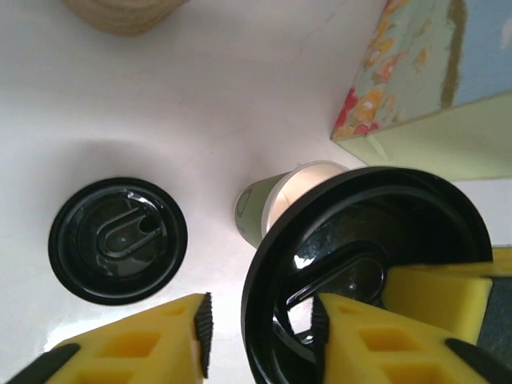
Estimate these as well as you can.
Find the displacement vector from the gripper fingertips to the paper cup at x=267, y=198, in inches, with components along the camera axes, x right, y up, z forward.
(0.2, 1.2, 5.0)

Determine where the black lid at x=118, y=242 lies with respect to the gripper's fingertips, reporting x, y, z in inches with camera axes x right, y up, z forward.
(-4.1, -0.1, 5.4)

